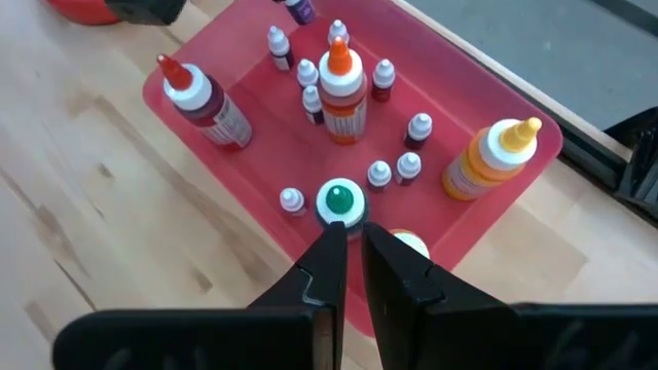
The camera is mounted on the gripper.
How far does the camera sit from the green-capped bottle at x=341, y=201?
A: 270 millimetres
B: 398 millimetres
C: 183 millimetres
C
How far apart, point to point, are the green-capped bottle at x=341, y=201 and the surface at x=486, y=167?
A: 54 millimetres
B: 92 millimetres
B
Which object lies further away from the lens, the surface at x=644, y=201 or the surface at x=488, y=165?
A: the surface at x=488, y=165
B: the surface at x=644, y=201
B
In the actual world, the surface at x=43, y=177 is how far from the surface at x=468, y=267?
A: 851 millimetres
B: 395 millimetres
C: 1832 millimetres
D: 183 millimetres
B
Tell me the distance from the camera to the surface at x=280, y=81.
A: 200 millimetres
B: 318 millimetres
B
